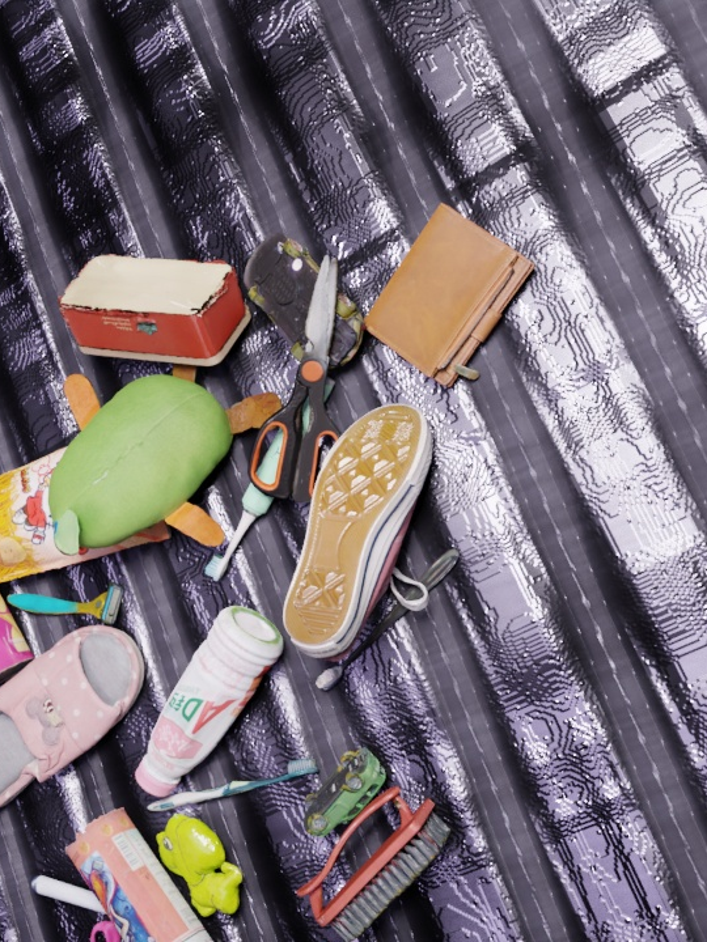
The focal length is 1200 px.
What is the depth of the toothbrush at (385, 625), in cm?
107.0
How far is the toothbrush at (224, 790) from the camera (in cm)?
113.4
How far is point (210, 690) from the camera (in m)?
1.092
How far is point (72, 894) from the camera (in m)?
1.192
